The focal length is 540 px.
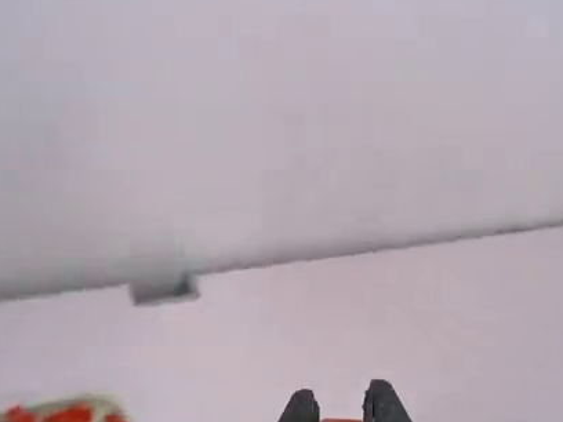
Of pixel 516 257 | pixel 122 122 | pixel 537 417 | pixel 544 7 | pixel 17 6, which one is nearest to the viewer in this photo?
pixel 17 6

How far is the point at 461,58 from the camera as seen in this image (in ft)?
1.838

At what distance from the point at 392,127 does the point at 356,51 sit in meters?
0.111

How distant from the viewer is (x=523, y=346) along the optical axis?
60.0 centimetres

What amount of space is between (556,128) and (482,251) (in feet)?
0.652

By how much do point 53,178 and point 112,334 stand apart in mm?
145

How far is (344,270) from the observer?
638 mm

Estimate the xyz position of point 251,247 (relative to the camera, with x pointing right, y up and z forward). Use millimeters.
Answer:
(-32, -41, 608)

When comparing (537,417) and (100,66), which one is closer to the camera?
(100,66)

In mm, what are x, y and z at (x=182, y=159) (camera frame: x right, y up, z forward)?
(-88, 47, 503)

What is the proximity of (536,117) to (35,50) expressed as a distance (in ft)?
1.887

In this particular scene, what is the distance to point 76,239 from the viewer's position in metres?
0.510

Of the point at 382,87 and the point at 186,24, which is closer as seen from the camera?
the point at 186,24

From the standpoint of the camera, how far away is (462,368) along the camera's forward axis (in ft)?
1.813

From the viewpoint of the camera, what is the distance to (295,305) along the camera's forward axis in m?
0.574

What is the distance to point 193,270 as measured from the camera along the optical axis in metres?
0.591

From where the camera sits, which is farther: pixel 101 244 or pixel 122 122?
pixel 101 244

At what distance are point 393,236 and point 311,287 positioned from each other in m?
0.162

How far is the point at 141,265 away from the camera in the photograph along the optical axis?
55.9cm

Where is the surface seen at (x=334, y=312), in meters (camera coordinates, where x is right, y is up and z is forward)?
(0.058, -0.109, 0.577)

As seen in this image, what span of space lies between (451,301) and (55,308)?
1.411 ft

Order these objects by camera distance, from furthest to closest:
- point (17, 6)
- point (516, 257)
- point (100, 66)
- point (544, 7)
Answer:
point (516, 257)
point (544, 7)
point (100, 66)
point (17, 6)

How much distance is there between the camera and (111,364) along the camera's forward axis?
46.9cm
